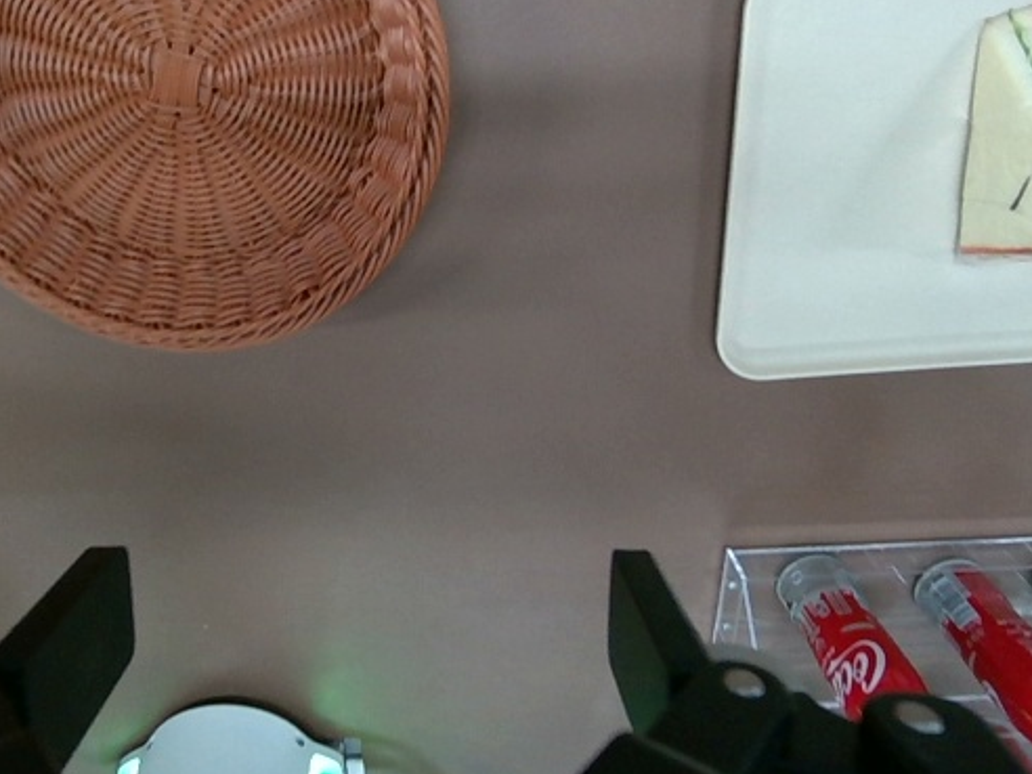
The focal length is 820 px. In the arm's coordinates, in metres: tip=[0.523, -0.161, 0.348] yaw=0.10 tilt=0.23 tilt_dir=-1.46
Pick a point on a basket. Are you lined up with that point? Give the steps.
Basket: pixel (154, 43)
Where the gripper would land: (408, 190)
Gap right in the image ≈ -0.136 m
Gap up in the image ≈ 0.073 m
Image right, in the arm's axes = (cos(yaw), sin(yaw)) = (cos(0.10), sin(0.10)) = (0.995, 0.100)
Image up, in the arm's axes = (-sin(yaw), cos(yaw)) = (-0.100, 0.995)
Move = gap right × image right + gap up × image up = -0.136 × (0.995, 0.100) + 0.073 × (-0.100, 0.995) = (-0.143, 0.059) m
New position = tip + move = (0.523, -0.161) + (-0.143, 0.059) = (0.380, -0.102) m
Distance to move = √((-0.143)² + 0.059²) = 0.155 m
Lined up (within 0.02 m)? 0.155 ≥ 0.02, so no
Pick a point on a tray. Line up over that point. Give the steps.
Tray: pixel (844, 277)
Where the gripper would land: (408, 190)
Gap right in the image ≈ 0.274 m
Gap up in the image ≈ -0.077 m
Image right, in the arm's axes = (cos(yaw), sin(yaw)) = (cos(0.10), sin(0.10)) = (0.995, 0.100)
Image up, in the arm's axes = (-sin(yaw), cos(yaw)) = (-0.100, 0.995)
Move = gap right × image right + gap up × image up = 0.274 × (0.995, 0.100) + (-0.077) × (-0.100, 0.995) = (0.280, -0.049) m
New position = tip + move = (0.523, -0.161) + (0.280, -0.049) = (0.803, -0.210) m
Distance to move = √(0.280² + (-0.049)²) = 0.284 m
Lined up to begin with (within 0.02 m)? 0.284 ≥ 0.02, so no
